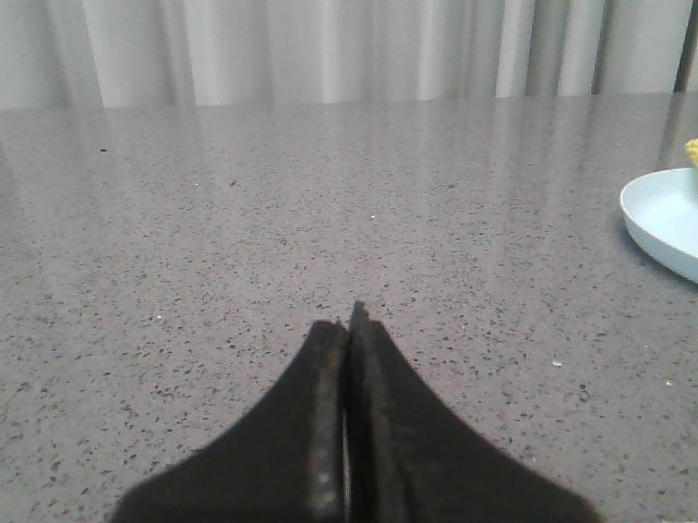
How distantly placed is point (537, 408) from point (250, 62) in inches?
25.14

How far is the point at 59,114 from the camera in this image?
2.335 ft

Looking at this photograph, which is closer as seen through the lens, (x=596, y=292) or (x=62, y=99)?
(x=596, y=292)

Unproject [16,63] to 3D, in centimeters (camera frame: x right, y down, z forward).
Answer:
(-44.2, -23.1, 71.6)

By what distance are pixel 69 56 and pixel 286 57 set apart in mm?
292

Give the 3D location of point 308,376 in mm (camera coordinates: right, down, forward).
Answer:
(-7, 24, 91)

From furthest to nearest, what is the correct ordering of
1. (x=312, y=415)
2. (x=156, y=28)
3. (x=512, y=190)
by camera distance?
1. (x=156, y=28)
2. (x=512, y=190)
3. (x=312, y=415)

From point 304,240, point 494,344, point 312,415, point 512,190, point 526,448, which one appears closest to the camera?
point 312,415

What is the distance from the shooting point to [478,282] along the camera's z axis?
29.6 centimetres

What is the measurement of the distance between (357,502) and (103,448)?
14.6cm

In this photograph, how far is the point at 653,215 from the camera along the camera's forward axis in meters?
0.36

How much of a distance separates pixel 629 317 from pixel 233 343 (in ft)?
0.63

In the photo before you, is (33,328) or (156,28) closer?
(33,328)

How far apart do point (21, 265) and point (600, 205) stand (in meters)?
0.39

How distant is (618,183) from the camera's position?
0.43 m

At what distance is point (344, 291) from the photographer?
292 mm

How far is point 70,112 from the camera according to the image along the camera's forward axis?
2.352 ft

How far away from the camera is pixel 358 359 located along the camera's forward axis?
104mm

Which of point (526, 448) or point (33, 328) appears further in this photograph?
point (33, 328)

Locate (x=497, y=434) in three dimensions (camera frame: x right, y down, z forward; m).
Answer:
(0.055, 0.073, 0.200)

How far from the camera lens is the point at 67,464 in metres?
0.19

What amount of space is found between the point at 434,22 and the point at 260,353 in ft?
1.92

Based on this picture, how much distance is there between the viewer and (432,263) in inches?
12.53
